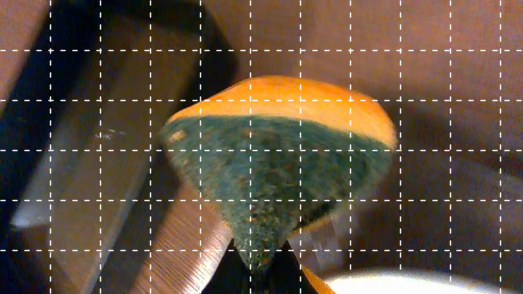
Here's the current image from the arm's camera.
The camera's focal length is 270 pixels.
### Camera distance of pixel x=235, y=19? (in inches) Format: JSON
{"estimate_in": 7.5}

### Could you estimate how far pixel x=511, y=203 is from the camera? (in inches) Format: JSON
{"estimate_in": 4.2}

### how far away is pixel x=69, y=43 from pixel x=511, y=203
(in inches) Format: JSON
{"estimate_in": 13.0}

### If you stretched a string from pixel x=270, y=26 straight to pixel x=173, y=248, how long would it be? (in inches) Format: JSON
{"estimate_in": 6.3}

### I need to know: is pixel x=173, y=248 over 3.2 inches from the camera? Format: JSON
{"estimate": true}

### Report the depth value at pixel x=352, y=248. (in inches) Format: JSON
{"estimate_in": 5.1}

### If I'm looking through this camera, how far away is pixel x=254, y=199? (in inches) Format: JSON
{"estimate_in": 2.9}

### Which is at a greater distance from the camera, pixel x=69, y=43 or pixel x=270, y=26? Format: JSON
{"estimate": "pixel x=69, y=43"}

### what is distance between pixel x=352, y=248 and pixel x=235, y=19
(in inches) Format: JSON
{"estimate_in": 6.5}

